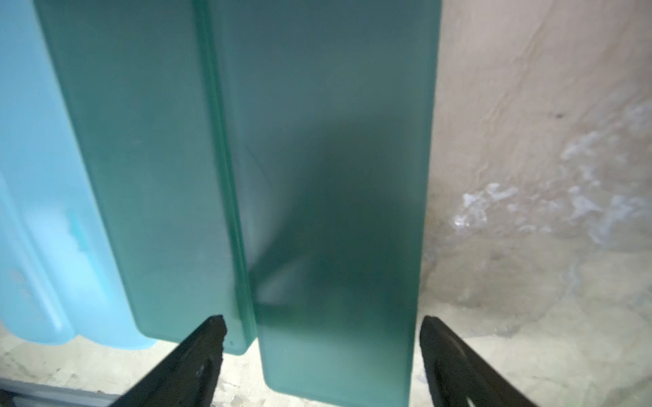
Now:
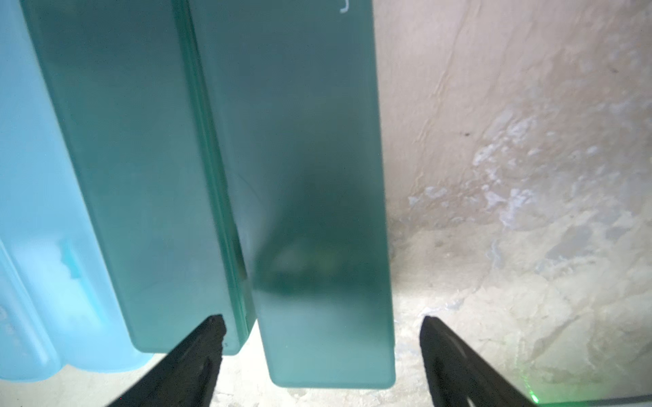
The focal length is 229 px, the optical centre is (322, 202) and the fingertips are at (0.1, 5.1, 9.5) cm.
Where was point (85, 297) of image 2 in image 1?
[92, 272]
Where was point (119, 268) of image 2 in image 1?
[121, 246]
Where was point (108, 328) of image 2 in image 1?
[114, 306]
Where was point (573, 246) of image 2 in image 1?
out of view
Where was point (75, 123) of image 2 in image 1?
[73, 78]
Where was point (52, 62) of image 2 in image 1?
[48, 5]
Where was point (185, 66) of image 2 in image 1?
[196, 16]
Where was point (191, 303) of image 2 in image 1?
[196, 293]
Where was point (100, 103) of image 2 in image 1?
[98, 55]
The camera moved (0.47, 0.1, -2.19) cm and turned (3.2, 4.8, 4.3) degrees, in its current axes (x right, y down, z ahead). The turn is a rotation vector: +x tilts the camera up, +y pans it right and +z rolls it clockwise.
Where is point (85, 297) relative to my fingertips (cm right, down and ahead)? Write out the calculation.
Match in image 1: (92, 272)
Lens distortion: small
Corrected for the turn = (92, 272) rotated by (-3.2, -4.8, -4.3) degrees = (51, 314)
Shift in x = 51 - 85 = -34 px
Pixels from centre = 51 - 322 = -271 px
Depth = (focal length · move right - pixels from centre · move ahead) / shift = (229 · 0.47 - (-271) · (-2.19)) / (-34) = (107.63 - 593.49) / (-34) = -485.86 / (-34) = 14.3 cm
Right of the camera ≈ -14.9 cm
Down from the camera ≈ 5.6 cm
From the fingertips = (right, down, depth) - fingertips = (-14.9, 5.6, 14.3) - (0.1, 5.1, 9.5) = (-15.0, 0.5, 4.8) cm
Between the fingers? no
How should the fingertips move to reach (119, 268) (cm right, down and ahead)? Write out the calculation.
Match in image 1: (121, 246)
Lens distortion: small
Corrected for the turn = (121, 246) rotated by (-3.2, -4.8, -4.3) degrees = (86, 281)
Shift in x = 86 - 119 = -33 px
Pixels from centre = 86 - 322 = -236 px
Depth = (focal length · move right - pixels from centre · move ahead) / shift = (229 · 0.47 - (-236) · (-2.19)) / (-33) = (107.63 - 516.84) / (-33) = -409.21 / (-33) = 12.4 cm
Right of the camera ≈ -11.0 cm
Down from the camera ≈ 3.3 cm
From the fingertips = (right, down, depth) - fingertips = (-11.0, 3.3, 12.4) - (0.1, 5.1, 9.5) = (-11.1, -1.8, 2.9) cm
Between the fingers? no
